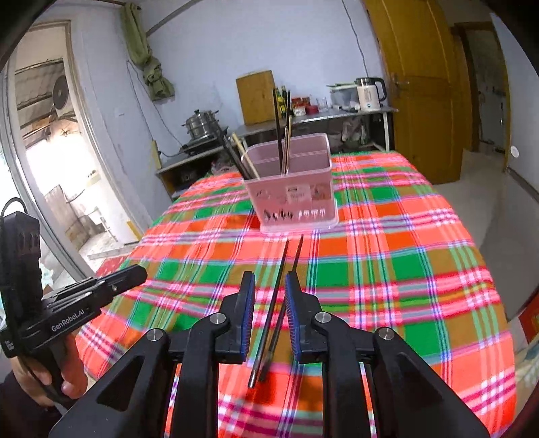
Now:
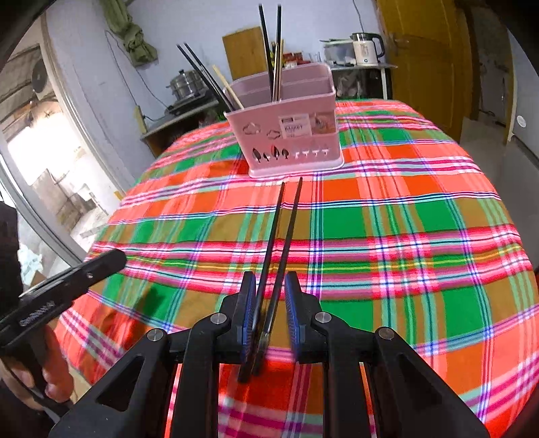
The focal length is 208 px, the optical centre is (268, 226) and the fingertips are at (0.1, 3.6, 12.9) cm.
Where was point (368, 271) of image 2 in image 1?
[347, 311]
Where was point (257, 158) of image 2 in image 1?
[267, 217]
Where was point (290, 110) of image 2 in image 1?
[295, 182]
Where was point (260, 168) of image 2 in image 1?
[269, 225]
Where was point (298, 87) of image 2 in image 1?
[302, 159]
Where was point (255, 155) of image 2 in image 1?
[266, 214]
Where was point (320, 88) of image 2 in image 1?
[320, 160]
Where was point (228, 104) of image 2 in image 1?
[245, 171]
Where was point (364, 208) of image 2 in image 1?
[350, 263]
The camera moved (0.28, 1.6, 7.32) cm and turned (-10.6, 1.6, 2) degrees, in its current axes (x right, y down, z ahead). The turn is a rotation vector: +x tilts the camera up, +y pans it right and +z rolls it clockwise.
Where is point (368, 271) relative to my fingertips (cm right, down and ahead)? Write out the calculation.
Match in image 1: (347, 311)
Lens distortion: too large to triangulate
Estimated depth ≈ 16.7 cm
Right of the camera ≈ 8.9 cm
Down from the camera ≈ 4.0 cm
Offset = (right, down, depth) - fingertips = (8.9, 4.0, 16.7) - (0.1, 3.6, 12.9) = (8.8, 0.4, 3.8) cm
Between the fingers? no
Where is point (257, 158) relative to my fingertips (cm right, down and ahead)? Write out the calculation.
Match in image 1: (267, 217)
Lens distortion: too large to triangulate
Estimated depth ≈ 29.5 cm
Right of the camera ≈ -1.5 cm
Down from the camera ≈ -10.0 cm
Offset = (right, down, depth) - fingertips = (-1.5, -10.0, 29.5) - (0.1, 3.6, 12.9) = (-1.6, -13.6, 16.6) cm
Between the fingers? no
